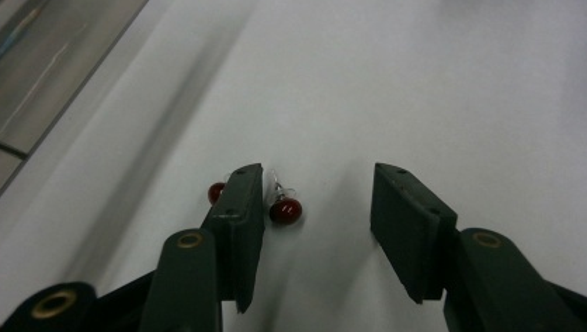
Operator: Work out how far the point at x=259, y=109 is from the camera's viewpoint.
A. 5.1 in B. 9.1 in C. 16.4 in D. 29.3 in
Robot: A. 5.1 in
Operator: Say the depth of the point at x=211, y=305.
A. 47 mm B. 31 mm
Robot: A. 47 mm
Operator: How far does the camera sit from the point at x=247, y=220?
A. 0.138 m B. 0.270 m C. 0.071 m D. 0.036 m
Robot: C. 0.071 m
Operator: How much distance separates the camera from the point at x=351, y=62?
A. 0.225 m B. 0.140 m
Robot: B. 0.140 m
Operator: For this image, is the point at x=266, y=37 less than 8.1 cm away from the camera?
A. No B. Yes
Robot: A. No
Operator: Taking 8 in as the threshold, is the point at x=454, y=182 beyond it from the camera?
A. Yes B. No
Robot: B. No
